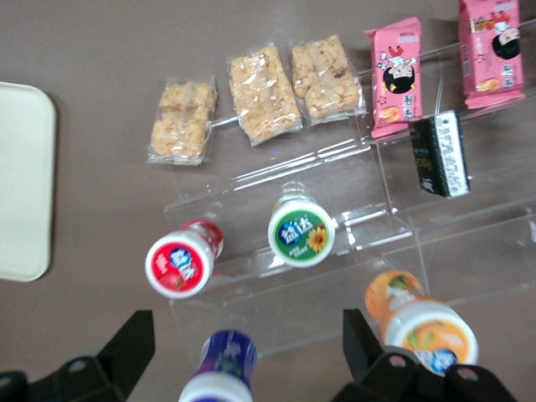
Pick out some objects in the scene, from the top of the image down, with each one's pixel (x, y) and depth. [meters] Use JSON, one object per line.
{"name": "pink snack packet", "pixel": [395, 48], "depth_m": 0.340}
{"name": "pink snack packet", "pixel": [491, 56], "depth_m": 0.337}
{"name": "white plastic tray", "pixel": [27, 115], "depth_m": 0.428}
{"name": "black box", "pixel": [437, 141], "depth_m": 0.278}
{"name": "clear plastic tray", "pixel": [481, 243], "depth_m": 0.429}
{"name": "red and white bottle", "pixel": [178, 265], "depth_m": 0.273}
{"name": "orange and white bottle", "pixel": [408, 317], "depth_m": 0.212}

